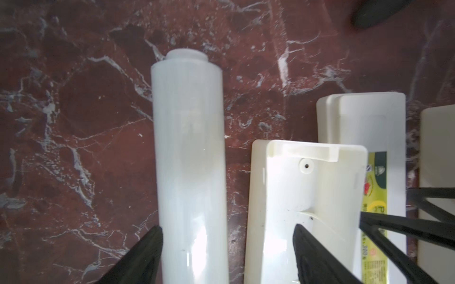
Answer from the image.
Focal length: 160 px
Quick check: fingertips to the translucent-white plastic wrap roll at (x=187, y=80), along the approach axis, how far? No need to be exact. 3 in.
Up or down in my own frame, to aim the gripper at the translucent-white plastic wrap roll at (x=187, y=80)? Up.
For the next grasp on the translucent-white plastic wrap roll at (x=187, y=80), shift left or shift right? Left.
